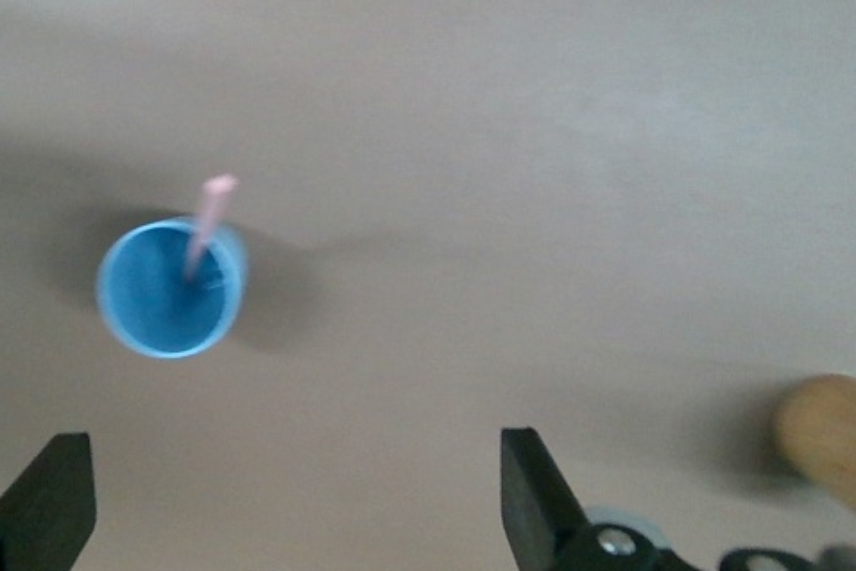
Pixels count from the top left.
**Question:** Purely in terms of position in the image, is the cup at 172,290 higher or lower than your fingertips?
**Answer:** higher

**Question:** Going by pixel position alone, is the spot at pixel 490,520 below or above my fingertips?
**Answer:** below

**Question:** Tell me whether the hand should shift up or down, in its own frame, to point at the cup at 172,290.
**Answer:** down

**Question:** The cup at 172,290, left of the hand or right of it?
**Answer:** left

